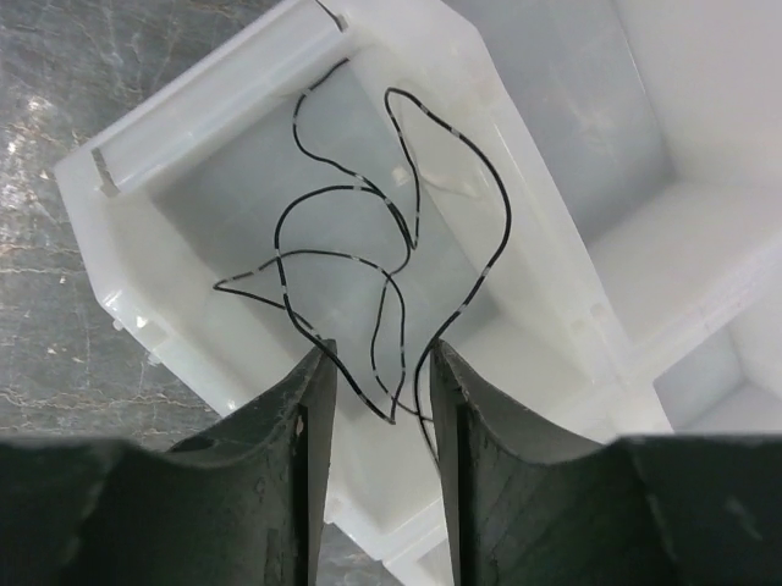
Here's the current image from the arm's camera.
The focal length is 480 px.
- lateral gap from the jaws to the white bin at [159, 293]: Left 6.7 centimetres
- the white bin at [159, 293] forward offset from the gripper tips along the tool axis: 1.1 centimetres
